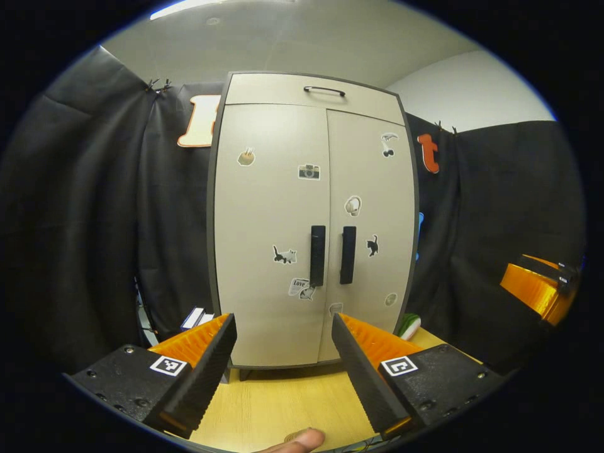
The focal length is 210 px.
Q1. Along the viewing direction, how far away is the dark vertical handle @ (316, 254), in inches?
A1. 16.2

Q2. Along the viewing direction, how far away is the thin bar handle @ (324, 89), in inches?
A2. 16.4

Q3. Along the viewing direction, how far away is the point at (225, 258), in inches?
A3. 15.6

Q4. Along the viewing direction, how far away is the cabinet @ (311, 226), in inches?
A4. 16.2

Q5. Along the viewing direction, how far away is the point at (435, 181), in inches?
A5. 35.0

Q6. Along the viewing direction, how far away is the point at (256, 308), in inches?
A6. 16.3

